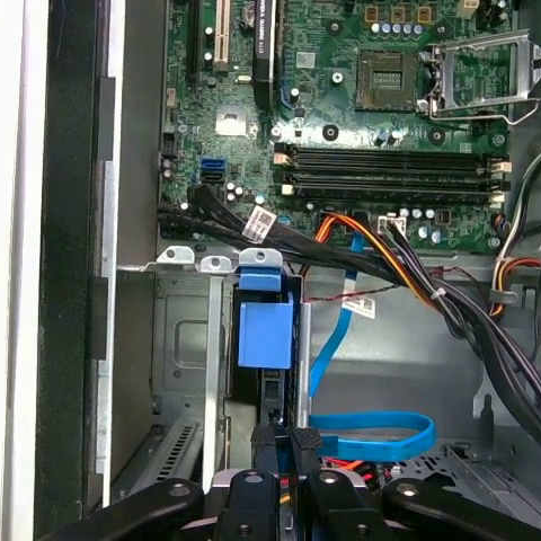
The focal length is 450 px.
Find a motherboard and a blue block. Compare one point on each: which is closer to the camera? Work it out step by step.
Motherboard: pixel (310, 109), depth ≈ 32.0 cm
Blue block: pixel (265, 321), depth ≈ 18.1 cm
Depths: 18.1 < 32.0
Closer: blue block
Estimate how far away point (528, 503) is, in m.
0.262
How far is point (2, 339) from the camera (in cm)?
35.1
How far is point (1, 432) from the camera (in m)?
0.351
